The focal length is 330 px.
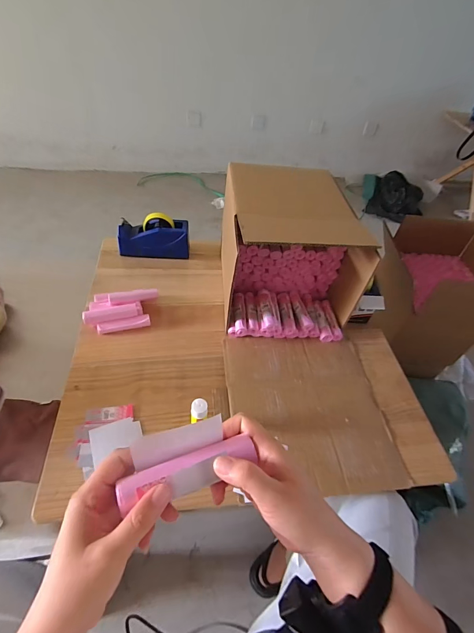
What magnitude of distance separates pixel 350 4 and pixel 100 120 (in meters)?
1.669

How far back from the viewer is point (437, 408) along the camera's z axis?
102.3 centimetres

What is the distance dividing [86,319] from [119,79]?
6.463 feet

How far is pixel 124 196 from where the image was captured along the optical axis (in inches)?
81.67

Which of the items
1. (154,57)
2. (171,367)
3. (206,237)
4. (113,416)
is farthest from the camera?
(154,57)

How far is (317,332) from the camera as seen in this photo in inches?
32.57

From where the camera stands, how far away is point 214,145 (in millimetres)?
2228

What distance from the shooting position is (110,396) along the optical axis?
675 mm

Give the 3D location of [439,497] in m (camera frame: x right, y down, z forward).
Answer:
(0.624, 0.558, 1.015)

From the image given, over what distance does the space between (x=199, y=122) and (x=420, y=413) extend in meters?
2.153

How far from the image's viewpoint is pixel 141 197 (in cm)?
206.2

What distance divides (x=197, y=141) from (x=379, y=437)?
7.127ft

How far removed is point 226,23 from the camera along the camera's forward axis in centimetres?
187.1

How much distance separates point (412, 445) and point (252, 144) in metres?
2.190

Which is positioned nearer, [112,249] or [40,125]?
[112,249]

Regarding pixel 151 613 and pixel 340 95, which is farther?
pixel 340 95

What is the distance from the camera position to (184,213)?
1.918 m

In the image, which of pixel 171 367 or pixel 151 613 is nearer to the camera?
pixel 171 367

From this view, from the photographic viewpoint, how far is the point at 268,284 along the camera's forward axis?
848 mm

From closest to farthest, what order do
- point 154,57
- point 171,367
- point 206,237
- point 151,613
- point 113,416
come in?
point 113,416, point 171,367, point 151,613, point 206,237, point 154,57

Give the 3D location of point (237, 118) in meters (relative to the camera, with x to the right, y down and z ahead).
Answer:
(0.002, -1.300, 2.166)

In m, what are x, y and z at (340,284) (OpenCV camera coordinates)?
(0.267, -0.083, 0.850)

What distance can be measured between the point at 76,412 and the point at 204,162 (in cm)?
207.5
